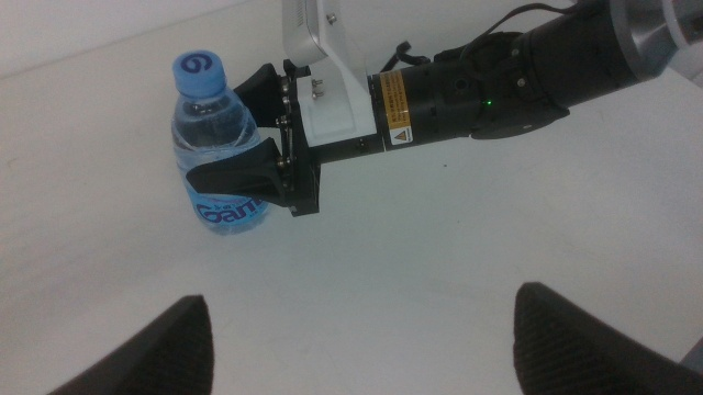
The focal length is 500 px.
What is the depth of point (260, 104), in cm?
38.7
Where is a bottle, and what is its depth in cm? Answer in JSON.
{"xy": [218, 153], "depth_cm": 33.9}
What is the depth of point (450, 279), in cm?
43.0
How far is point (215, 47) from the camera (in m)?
0.594
